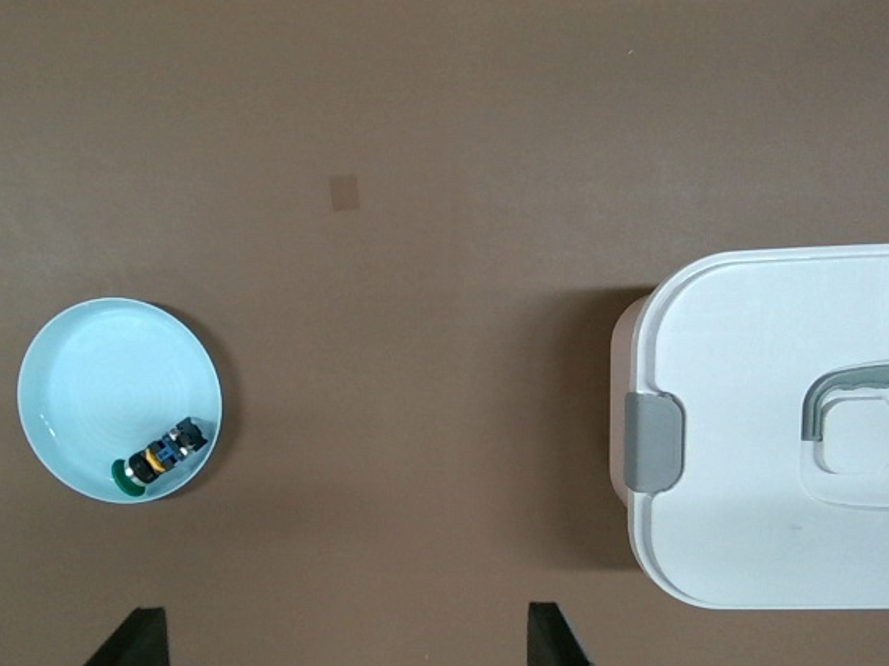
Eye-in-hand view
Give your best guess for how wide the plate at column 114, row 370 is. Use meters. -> 0.186 metres.
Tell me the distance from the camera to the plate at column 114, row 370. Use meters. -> 0.554 metres.
